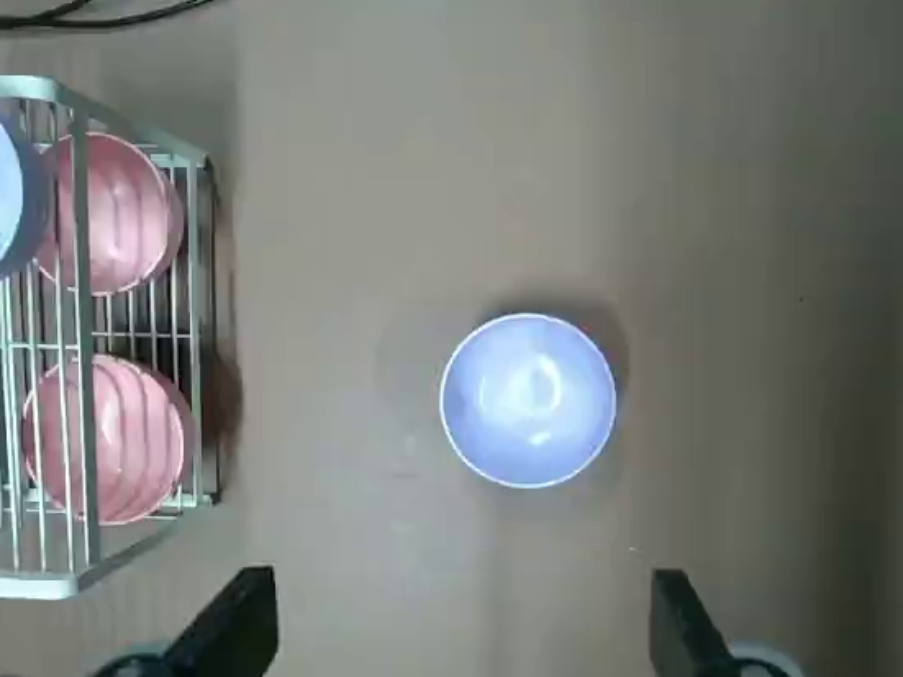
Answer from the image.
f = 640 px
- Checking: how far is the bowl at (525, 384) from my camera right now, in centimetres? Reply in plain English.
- The distance between the lens and the bowl at (525, 384) is 52.9 centimetres.
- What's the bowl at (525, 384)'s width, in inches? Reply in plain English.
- The bowl at (525, 384) is approximately 5.4 inches in width.
